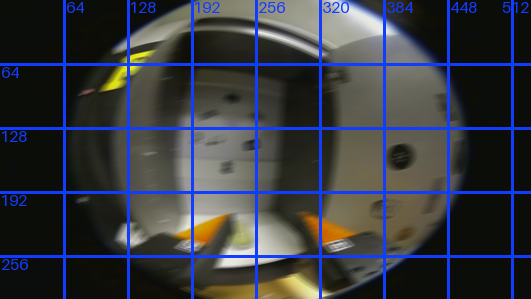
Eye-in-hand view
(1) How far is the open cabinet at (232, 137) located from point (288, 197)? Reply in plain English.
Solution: The Euclidean distance from the open cabinet at (232, 137) to point (288, 197) measures 29.9 centimeters.
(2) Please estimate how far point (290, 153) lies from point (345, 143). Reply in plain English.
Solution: The 3D distance between point (290, 153) and point (345, 143) comes to 21.7 centimeters.
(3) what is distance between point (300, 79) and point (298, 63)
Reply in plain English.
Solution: Measured in 3D, the distance from point (300, 79) to point (298, 63) is 8.2 centimeters.
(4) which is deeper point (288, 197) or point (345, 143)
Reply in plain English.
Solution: Measured from the camera, the farther of point (288, 197) and point (345, 143) is point (288, 197).
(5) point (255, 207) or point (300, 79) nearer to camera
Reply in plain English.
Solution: From the camera's viewpoint, the closer of point (255, 207) and point (300, 79) is point (300, 79).
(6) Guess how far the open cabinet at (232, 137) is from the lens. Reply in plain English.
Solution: The scene depth at the open cabinet at (232, 137) is 44.5 centimeters.
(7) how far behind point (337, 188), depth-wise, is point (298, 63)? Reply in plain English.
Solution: In this image, point (298, 63) is behind point (337, 188) by roughly 6.1 centimeters.
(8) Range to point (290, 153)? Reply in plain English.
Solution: Point (290, 153) is at a depth of 42.6 centimeters.
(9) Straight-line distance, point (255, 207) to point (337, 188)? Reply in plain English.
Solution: distance from point (255, 207) to point (337, 188) is roughly 35.9 centimeters
